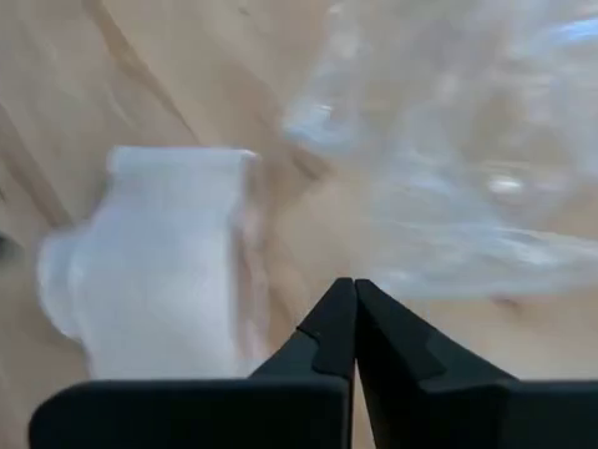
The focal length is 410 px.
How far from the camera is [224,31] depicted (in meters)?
0.213

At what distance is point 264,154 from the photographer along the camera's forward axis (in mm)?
202

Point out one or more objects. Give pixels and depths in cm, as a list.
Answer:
- roll [161,287]: 18.6 cm

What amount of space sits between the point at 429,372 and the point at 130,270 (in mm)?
162

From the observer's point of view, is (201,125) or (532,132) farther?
(201,125)

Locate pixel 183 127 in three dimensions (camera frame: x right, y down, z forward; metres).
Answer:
(-0.061, -0.051, 0.216)

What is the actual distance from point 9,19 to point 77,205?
0.429 feet

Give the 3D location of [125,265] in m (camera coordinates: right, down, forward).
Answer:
(-0.080, 0.019, 0.189)

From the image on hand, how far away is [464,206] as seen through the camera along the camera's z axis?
17.4cm

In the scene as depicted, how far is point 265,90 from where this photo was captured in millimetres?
204

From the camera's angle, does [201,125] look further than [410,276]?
Yes

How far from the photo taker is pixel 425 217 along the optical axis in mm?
179

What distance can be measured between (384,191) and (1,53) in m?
0.253

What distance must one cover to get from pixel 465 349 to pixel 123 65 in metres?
0.234

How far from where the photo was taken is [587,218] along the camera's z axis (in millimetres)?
161

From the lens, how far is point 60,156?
23.9 cm

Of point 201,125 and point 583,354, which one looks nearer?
point 583,354

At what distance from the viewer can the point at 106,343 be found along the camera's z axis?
0.625ft
